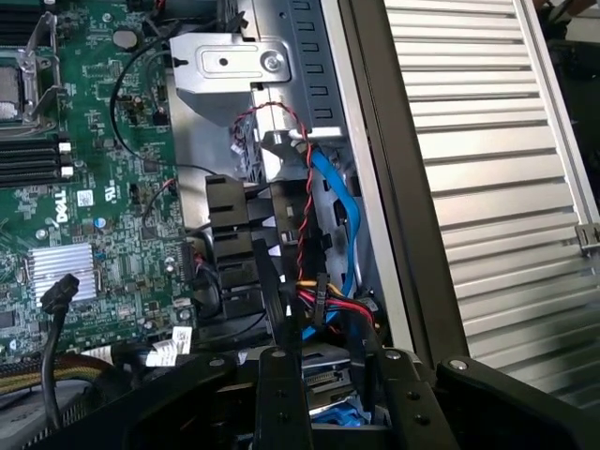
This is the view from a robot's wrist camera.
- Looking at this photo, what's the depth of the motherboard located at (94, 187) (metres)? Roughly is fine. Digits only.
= 0.31
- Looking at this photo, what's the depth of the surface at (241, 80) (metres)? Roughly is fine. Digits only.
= 0.27
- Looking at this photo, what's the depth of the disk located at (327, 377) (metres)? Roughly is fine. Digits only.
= 0.20
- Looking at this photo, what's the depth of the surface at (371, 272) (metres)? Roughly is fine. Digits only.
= 0.23
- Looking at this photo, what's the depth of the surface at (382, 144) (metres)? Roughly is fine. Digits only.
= 0.21
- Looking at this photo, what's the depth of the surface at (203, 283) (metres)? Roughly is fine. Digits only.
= 0.32
